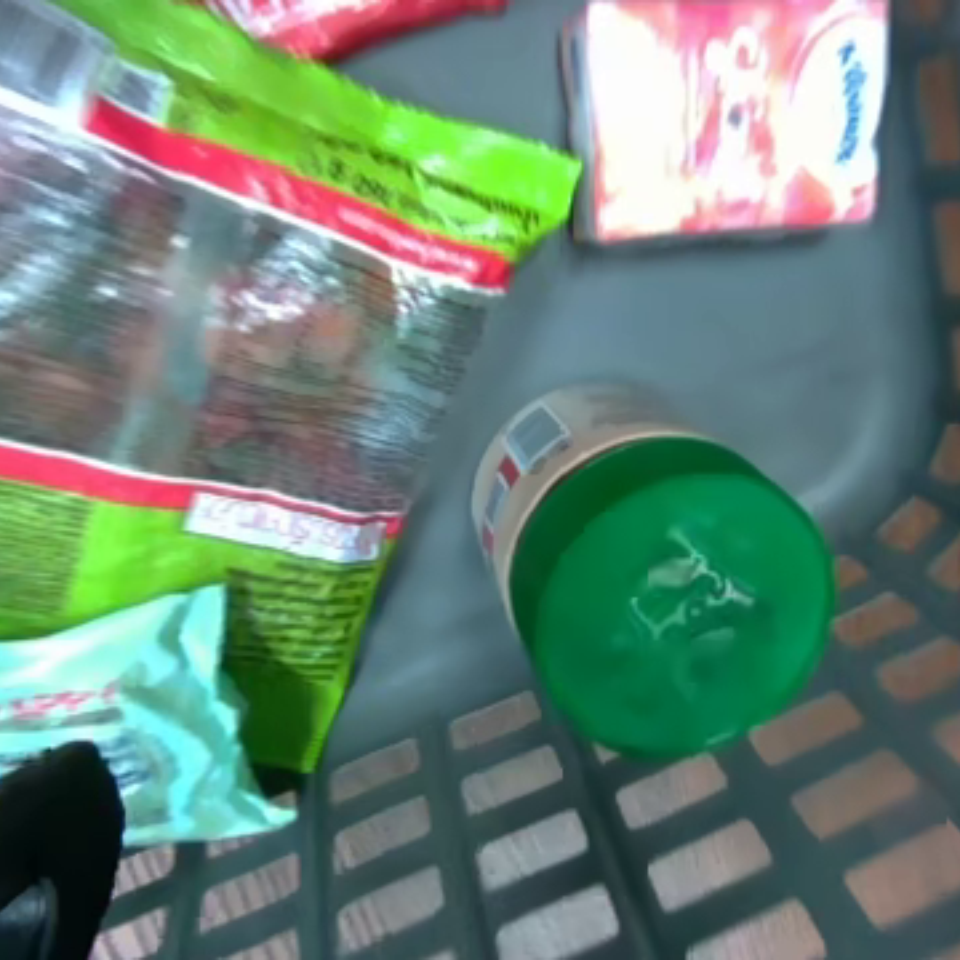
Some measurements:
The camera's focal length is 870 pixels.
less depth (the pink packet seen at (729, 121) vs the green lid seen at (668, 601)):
the green lid
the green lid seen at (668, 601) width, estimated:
0.06 m
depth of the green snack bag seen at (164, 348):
0.18 m
